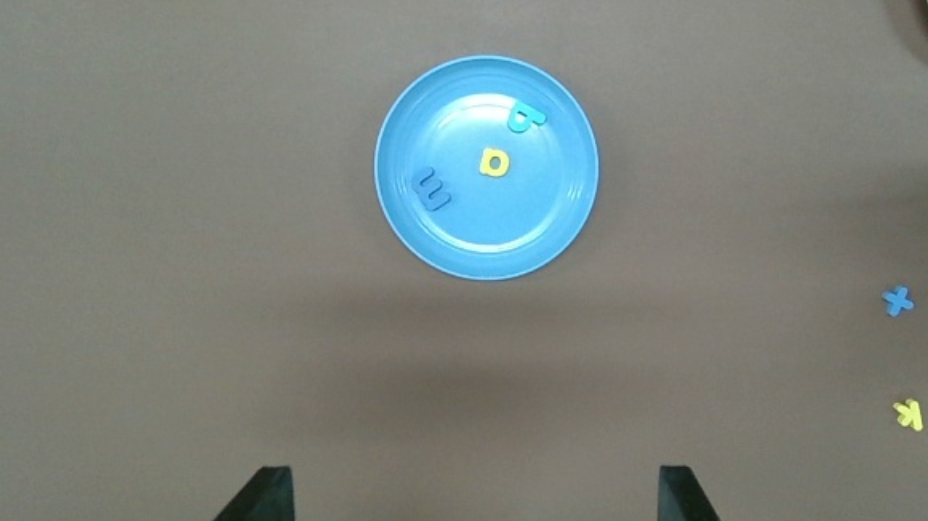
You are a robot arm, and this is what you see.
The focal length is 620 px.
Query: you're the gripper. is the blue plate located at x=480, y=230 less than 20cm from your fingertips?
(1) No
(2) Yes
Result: (1)
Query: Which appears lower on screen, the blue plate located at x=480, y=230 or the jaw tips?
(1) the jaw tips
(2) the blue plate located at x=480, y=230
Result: (1)
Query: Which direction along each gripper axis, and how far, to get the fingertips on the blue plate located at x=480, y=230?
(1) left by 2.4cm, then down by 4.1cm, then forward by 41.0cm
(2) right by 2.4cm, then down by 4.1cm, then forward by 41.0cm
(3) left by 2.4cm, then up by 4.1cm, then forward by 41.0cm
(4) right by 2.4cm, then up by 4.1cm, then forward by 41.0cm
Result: (3)
